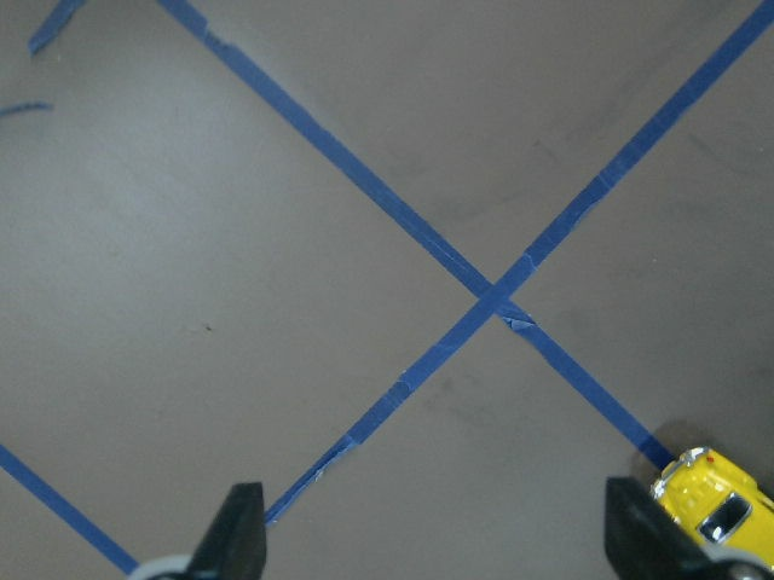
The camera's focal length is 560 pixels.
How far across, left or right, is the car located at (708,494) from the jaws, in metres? right: 0.139 metres
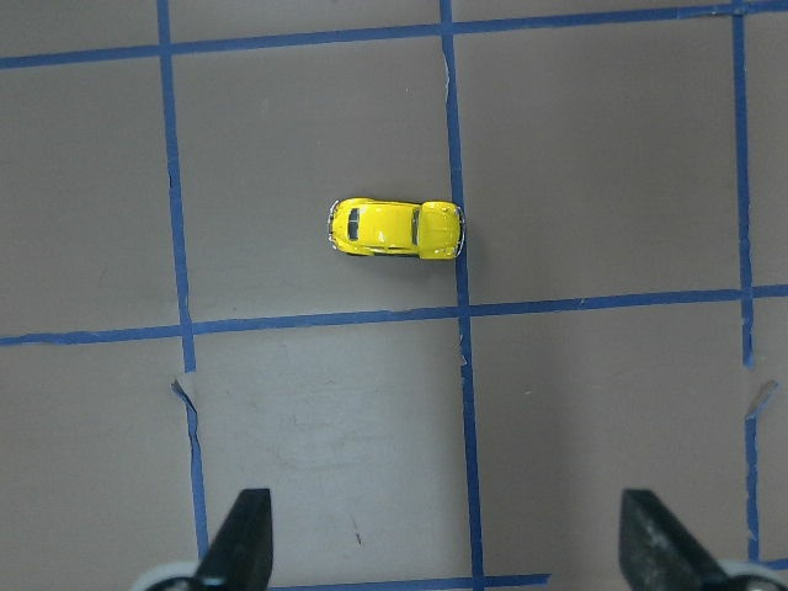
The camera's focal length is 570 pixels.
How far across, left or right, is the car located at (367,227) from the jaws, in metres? left: 0.036 metres
